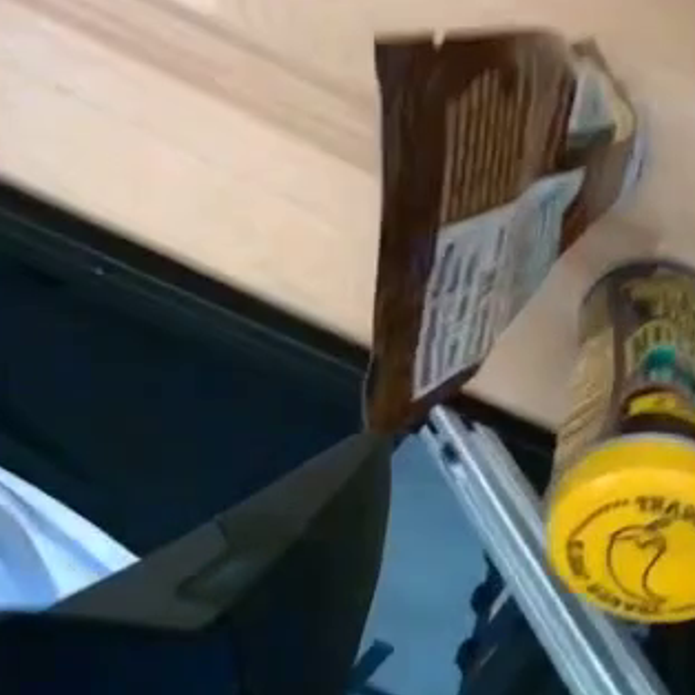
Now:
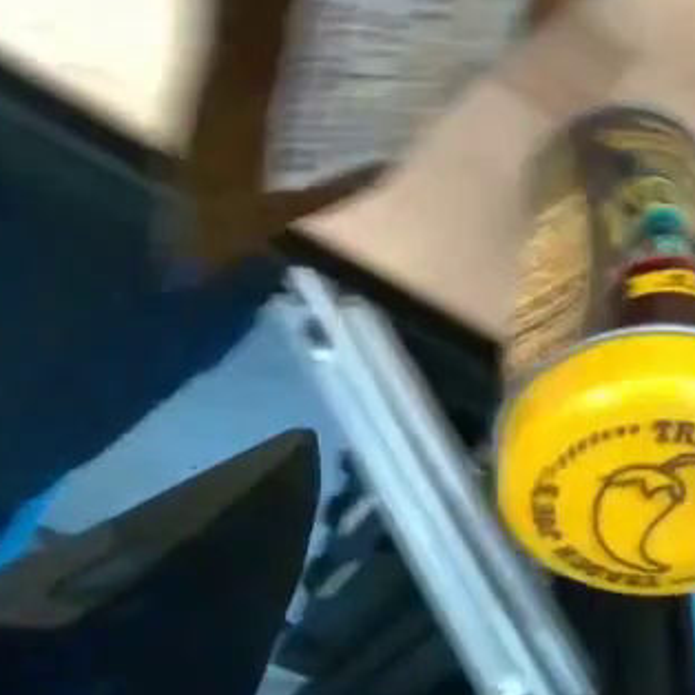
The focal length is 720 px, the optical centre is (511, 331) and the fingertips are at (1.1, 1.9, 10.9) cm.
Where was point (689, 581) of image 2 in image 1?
[682, 610]
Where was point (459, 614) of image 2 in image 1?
[567, 666]
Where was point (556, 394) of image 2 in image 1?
[578, 479]
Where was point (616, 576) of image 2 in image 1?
[631, 606]
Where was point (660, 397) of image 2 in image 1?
[642, 480]
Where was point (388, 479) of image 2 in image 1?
[508, 562]
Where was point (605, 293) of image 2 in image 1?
[616, 410]
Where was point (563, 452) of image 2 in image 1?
[583, 518]
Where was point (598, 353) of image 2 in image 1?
[606, 452]
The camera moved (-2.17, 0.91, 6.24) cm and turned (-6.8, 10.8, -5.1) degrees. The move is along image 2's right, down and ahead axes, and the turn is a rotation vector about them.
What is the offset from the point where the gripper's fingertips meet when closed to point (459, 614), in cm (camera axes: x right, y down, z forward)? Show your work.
In image 1: (567, 666)
Lens distortion: small
With the camera's turn undone = (567, 666) rotated by (6.8, -10.8, 5.1) degrees = (406, 566)
Shift in x = 406 - 459 = -53 px
Pixels from centre = 406 - 511 = -105 px
Depth = (focal length × move right - pixels from centre × move ahead) / shift = (720 × (-2.17) - (-105) × 6.24) / (-53) = (-1562.4 - (-655.2)) / (-53) = -907.2 / (-53) = 17.1 cm
Right of the camera = (x - centre x) × depth / focal length = (459 - 511) × 17.1 / 720 = -1.2 cm
Down from the camera = (y - centre y) × depth / focal length = (614 - 331) × 17.1 / 720 = 6.7 cm
Offset = (right, down, depth) - fingertips = (-1.2, 6.7, 17.1) - (1.1, 1.9, 10.9) = (-2.3, 4.8, 6.2) cm
Between the fingers? no
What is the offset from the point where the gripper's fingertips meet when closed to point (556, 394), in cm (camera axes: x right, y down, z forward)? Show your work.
In image 1: (578, 479)
Lens distortion: small
With the camera's turn undone = (578, 479) rotated by (6.8, -10.8, 5.1) degrees = (432, 391)
Shift in x = 432 - 556 = -124 px
Pixels from centre = 432 - 511 = -79 px
Depth = (focal length × move right - pixels from centre × move ahead) / shift = (720 × (-2.17) - (-79) × 6.24) / (-124) = (-1562.4 - (-492.96)) / (-124) = -1069.44 / (-124) = 8.6 cm
Right of the camera = (x - centre x) × depth / focal length = (556 - 511) × 8.6 / 720 = 0.5 cm
Down from the camera = (y - centre y) × depth / focal length = (394 - 331) × 8.6 / 720 = 0.8 cm
Offset = (right, down, depth) - fingertips = (0.5, 0.8, 8.6) - (1.1, 1.9, 10.9) = (-0.6, -1.1, -2.3) cm
Between the fingers? no
